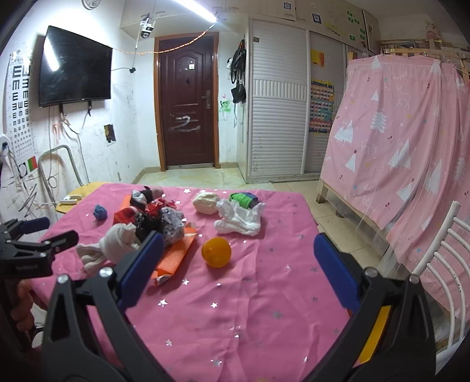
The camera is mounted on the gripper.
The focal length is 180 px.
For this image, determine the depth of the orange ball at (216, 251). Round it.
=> 0.22 meters.
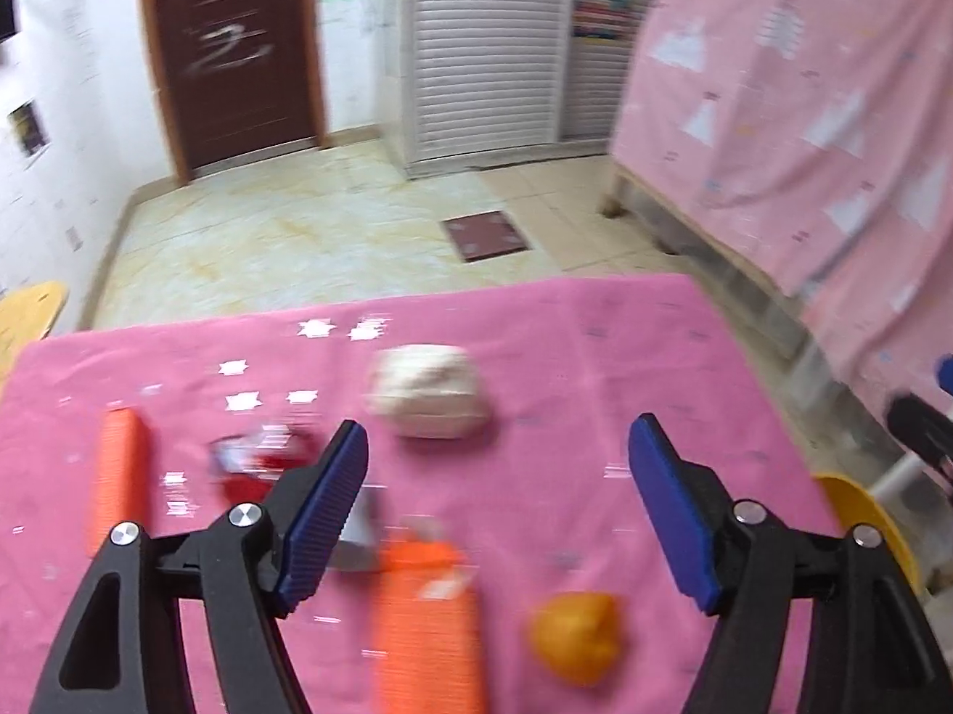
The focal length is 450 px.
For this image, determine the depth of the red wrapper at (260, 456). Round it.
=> 0.17 meters.
